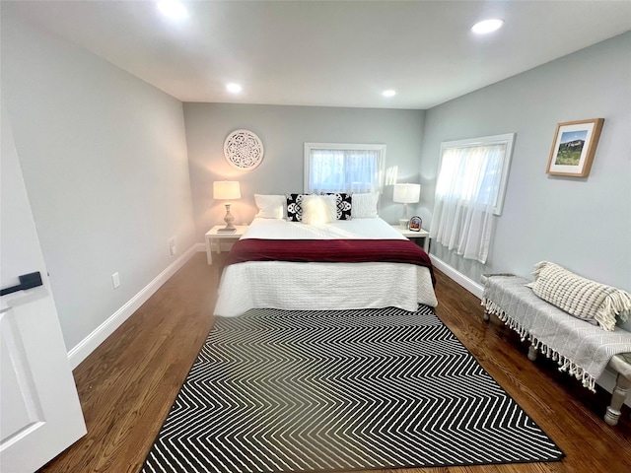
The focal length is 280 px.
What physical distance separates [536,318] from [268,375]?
1.93 m

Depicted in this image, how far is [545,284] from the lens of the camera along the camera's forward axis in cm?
206

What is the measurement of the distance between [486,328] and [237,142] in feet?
12.5

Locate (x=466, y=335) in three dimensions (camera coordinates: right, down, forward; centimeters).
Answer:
(131, 86, 242)

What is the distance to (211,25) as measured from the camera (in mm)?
1654

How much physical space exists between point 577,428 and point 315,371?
1.53 metres

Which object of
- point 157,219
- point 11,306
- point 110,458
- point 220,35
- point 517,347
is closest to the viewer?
point 11,306

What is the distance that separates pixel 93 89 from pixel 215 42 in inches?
42.9

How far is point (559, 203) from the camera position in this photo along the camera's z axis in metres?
2.16

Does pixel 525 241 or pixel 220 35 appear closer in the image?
pixel 220 35

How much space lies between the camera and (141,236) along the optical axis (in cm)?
286

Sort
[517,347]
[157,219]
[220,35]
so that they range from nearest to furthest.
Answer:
[220,35] < [517,347] < [157,219]

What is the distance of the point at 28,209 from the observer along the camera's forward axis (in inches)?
47.3

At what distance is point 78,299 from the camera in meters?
2.01

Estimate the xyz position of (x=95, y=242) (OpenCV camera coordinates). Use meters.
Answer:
(-1.72, 0.05, 2.18)

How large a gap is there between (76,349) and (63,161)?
4.30 ft

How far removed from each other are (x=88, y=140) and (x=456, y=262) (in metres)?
3.93

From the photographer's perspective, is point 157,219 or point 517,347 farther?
point 157,219

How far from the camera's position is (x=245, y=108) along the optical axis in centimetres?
401

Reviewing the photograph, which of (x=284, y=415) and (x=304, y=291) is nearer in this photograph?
(x=284, y=415)

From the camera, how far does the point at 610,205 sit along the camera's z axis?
1.80 metres

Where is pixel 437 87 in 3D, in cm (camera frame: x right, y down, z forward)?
(129, -158, 296)

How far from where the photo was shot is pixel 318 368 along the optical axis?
6.60 feet
